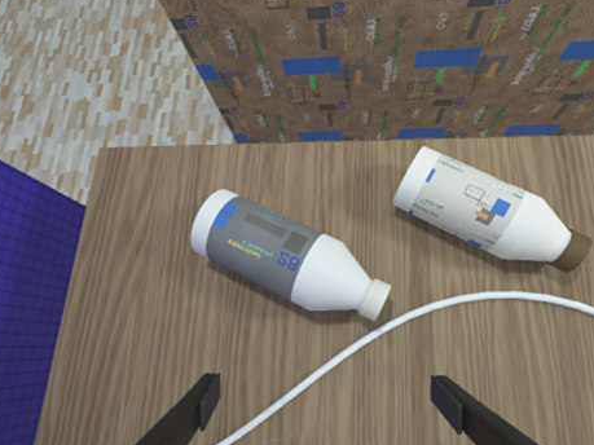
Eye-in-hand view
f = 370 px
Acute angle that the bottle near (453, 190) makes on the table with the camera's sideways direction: 32°
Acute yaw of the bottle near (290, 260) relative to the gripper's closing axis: 27°
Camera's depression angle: 70°
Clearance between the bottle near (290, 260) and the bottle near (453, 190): 2.1 in
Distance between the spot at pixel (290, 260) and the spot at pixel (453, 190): 5.2 in
